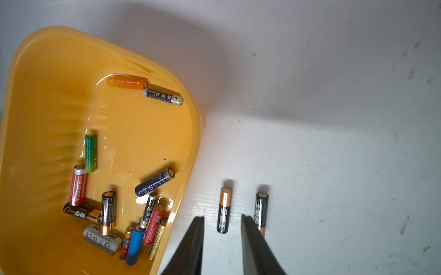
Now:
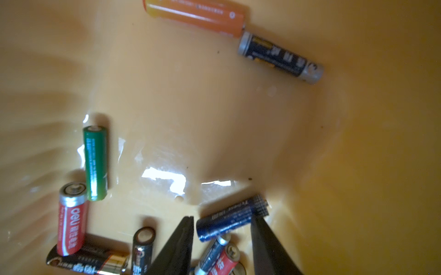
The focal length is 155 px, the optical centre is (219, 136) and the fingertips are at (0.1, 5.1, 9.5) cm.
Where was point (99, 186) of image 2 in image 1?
[91, 164]
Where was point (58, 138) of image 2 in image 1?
[74, 140]
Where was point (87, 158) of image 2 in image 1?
[86, 149]
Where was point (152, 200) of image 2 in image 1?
[116, 175]
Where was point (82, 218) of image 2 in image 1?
[83, 183]
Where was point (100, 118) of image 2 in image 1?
[93, 131]
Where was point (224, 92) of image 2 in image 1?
[143, 114]
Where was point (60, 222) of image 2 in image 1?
[72, 184]
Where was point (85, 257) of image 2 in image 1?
[81, 208]
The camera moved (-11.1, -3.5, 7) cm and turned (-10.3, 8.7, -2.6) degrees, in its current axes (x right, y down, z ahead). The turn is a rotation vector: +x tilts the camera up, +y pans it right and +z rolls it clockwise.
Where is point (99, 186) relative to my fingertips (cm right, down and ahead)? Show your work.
Match in image 1: (91, 164)
Lens distortion: small
Corrected for the turn = (91, 164) rotated by (10.3, -8.7, 2.6) degrees = (47, 131)
Disparity in y = 131 - 186 = -55 px
Pixels from centre = 131 - 136 = -5 px
Depth = (focal length * move down - pixels from centre * move ahead) / disparity = (155 * (-3.5) - (-5) * 7) / (-55) = (-542.5 - (-35)) / (-55) = -507.5 / (-55) = 9.2 cm
Right of the camera ≈ -7.2 cm
Down from the camera ≈ 2.8 cm
Offset = (right, down, depth) - fingertips = (-7.2, 2.8, 9.2) - (0.1, 5.1, 9.5) = (-7.3, -2.3, -0.3) cm
Between the fingers? no
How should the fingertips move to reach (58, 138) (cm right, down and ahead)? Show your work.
Match in image 1: (74, 140)
Lens distortion: small
Corrected for the turn = (74, 140) rotated by (10.3, -8.7, 2.6) degrees = (19, 101)
Disparity in x = 19 - 58 = -39 px
Pixels from centre = 19 - 219 = -200 px
Depth = (focal length * move right - pixels from centre * move ahead) / disparity = (155 * (-11.1) - (-200) * 7) / (-39) = (-1720.5 - (-1400)) / (-39) = -320.5 / (-39) = 8.2 cm
Right of the camera = (x - centre x) * depth / focal length = (58 - 219) * 8.2 / 155 = -8.5 cm
Down from the camera = (y - centre y) * depth / focal length = (138 - 136) * 8.2 / 155 = 0.1 cm
Offset = (right, down, depth) - fingertips = (-8.5, 0.1, 8.2) - (0.1, 5.1, 9.5) = (-8.6, -5.0, -1.3) cm
Between the fingers? no
